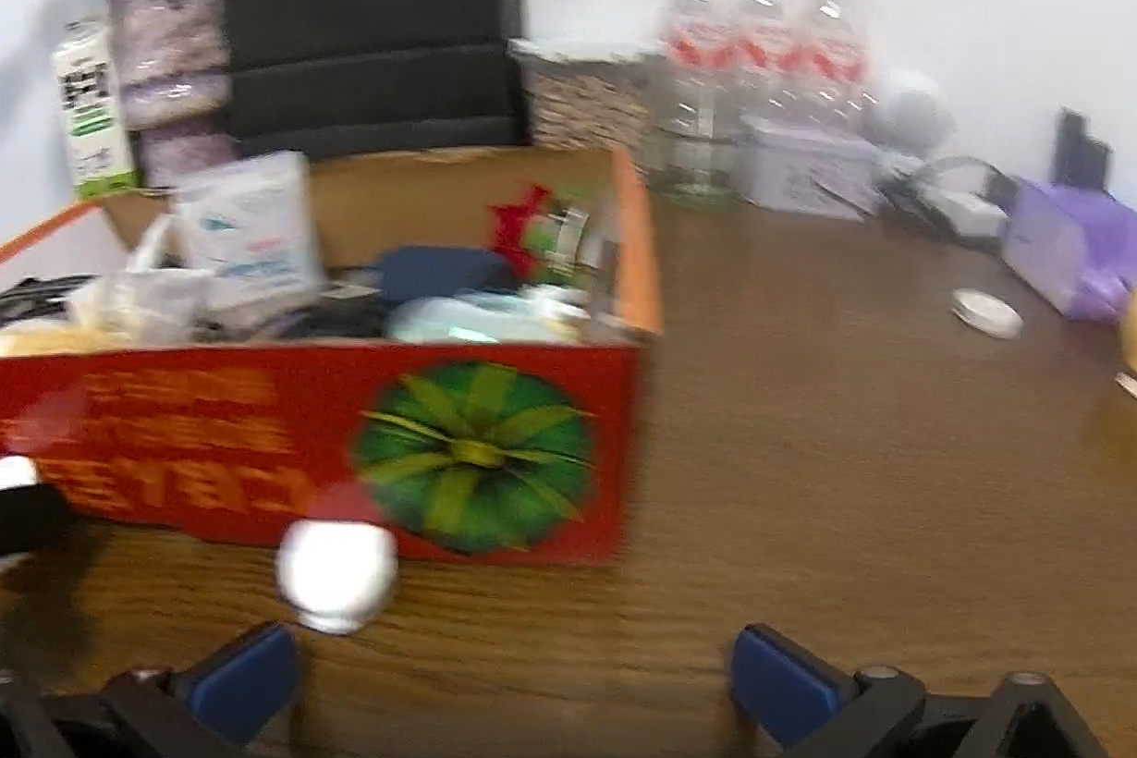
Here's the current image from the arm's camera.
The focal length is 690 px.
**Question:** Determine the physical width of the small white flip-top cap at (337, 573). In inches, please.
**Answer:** To fit around the small white flip-top cap at (337, 573), the fingers should spread 1.3 inches.

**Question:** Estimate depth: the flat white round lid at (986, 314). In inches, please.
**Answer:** The flat white round lid at (986, 314) appears at a camera distance of 12.5 inches.

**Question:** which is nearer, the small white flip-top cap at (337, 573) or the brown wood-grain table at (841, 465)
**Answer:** In the depth comparison of the small white flip-top cap at (337, 573) and the brown wood-grain table at (841, 465), the closer one is the small white flip-top cap.

